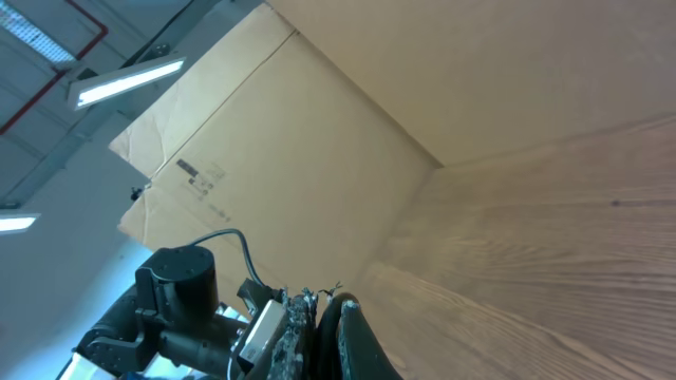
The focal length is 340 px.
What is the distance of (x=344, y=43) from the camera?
955 millimetres

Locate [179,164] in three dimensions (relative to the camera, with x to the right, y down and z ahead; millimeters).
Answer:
(-465, -71, 1018)

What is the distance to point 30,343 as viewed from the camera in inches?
122.37

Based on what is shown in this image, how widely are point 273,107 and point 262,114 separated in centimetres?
4.3

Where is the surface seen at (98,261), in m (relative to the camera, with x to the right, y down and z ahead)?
(-2.296, 0.712, 3.299)

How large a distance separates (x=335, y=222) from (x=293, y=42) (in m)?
0.620

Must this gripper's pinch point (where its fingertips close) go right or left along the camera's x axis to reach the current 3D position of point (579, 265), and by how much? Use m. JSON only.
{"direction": "right", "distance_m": 0.338}

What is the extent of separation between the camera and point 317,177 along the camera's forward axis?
3.644ft

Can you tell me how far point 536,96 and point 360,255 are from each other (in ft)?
2.235

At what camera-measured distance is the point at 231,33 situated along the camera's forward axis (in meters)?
1.118

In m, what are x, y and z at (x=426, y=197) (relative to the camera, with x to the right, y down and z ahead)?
(0.286, 0.031, 1.082)

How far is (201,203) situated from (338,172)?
0.435 metres

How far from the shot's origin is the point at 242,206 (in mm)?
1048

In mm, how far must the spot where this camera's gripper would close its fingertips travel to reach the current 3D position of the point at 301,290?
1010

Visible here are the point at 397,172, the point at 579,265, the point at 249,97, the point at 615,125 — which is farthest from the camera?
the point at 397,172

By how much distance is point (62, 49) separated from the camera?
2845 millimetres

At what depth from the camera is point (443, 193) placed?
100.0 centimetres

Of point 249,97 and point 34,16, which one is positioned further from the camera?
point 34,16

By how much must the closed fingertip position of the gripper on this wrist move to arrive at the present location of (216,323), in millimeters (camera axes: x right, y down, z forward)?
(-121, 103, 253)

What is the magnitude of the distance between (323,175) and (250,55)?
1.511 feet

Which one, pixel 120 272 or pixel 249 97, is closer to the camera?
pixel 249 97

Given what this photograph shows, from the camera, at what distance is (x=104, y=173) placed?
11.111ft

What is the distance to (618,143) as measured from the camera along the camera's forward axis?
56.2 centimetres

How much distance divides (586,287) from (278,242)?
2.620 ft

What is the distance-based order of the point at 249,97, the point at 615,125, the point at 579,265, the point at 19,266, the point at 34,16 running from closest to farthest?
the point at 579,265 → the point at 615,125 → the point at 249,97 → the point at 34,16 → the point at 19,266

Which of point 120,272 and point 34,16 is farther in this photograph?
point 120,272

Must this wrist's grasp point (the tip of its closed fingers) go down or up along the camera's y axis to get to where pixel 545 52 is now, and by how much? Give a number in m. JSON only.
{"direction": "up", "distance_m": 0.260}
